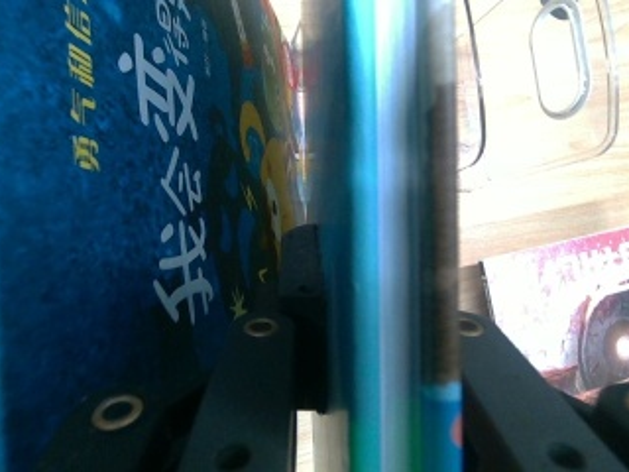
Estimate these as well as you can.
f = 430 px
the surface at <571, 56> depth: 17.7 inches
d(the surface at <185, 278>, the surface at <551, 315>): 13.5 inches
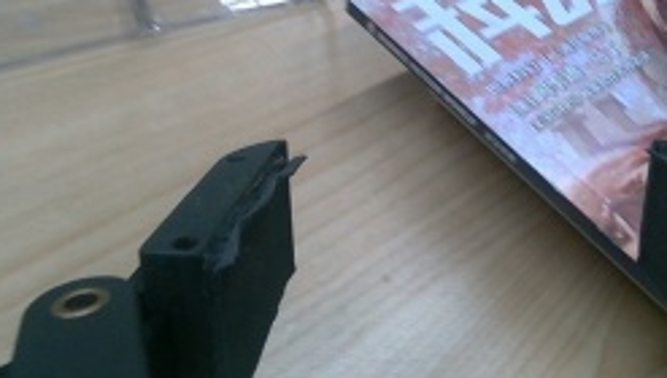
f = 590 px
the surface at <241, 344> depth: 2.9 inches
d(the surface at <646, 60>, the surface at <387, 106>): 3.7 inches
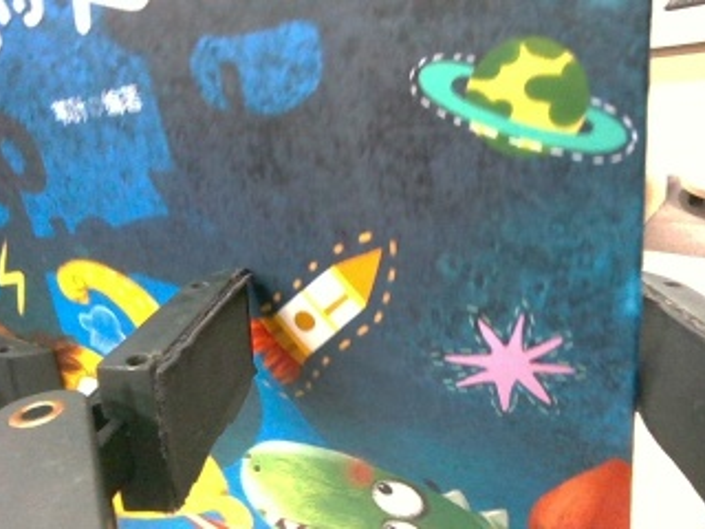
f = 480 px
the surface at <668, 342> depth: 2.8 inches
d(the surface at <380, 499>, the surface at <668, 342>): 2.7 inches
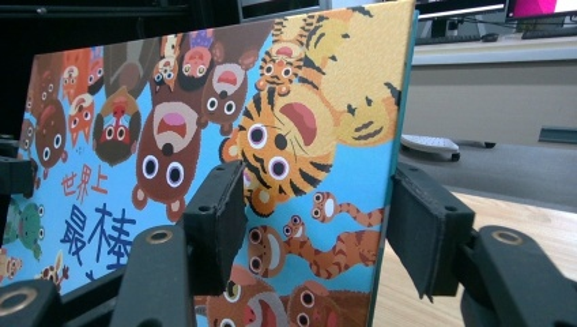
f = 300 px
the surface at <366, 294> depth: 3.2 inches
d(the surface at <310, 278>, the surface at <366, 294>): 0.7 inches
